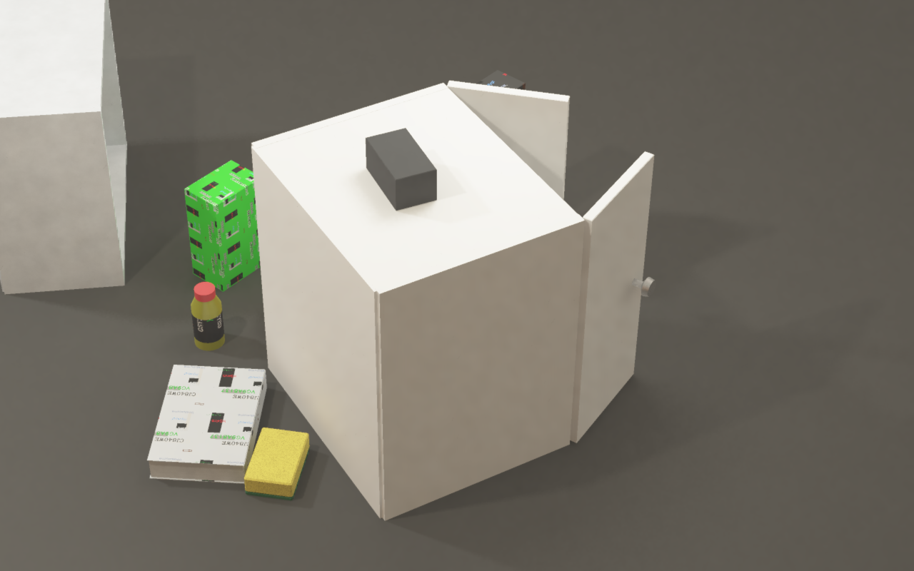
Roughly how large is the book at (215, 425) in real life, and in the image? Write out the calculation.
True span ≈ 14.0 cm
Opposite edges: (160, 413), (255, 434)
Span in pixels = √((255 − 160)² + (434 − 413)²) = 97 px
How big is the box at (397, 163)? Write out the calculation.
True span ≈ 11.1 cm
Opposite edges: (377, 134), (425, 202)
Span in pixels = √((425 − 377)² + (202 − 134)²) = 83 px
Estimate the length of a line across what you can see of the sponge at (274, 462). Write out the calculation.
True span ≈ 7.3 cm
Opposite edges: (252, 455), (301, 472)
Span in pixels = √((301 − 252)² + (472 − 455)²) = 52 px
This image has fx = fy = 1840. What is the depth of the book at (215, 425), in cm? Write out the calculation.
Depth = focal length × true span / span in pixels = 1840 × 14.0 / 97 = 265.6 cm
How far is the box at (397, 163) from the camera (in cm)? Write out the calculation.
Depth = focal length × true span / span in pixels = 1840 × 11.1 / 83 = 246.1 cm
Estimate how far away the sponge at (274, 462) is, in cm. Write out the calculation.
Depth = focal length × true span / span in pixels = 1840 × 7.3 / 52 = 258.3 cm
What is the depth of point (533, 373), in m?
2.424
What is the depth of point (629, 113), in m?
3.177
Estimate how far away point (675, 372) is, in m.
2.668
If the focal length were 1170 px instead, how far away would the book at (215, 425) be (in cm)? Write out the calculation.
Depth = focal length × true span / span in pixels = 1170 × 14.0 / 97 = 168.9 cm
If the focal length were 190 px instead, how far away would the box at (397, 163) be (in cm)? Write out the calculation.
Depth = focal length × true span / span in pixels = 190 × 11.1 / 83 = 25.4 cm
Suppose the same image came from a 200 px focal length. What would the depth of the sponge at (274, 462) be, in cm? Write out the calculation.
Depth = focal length × true span / span in pixels = 200 × 7.3 / 52 = 28.1 cm
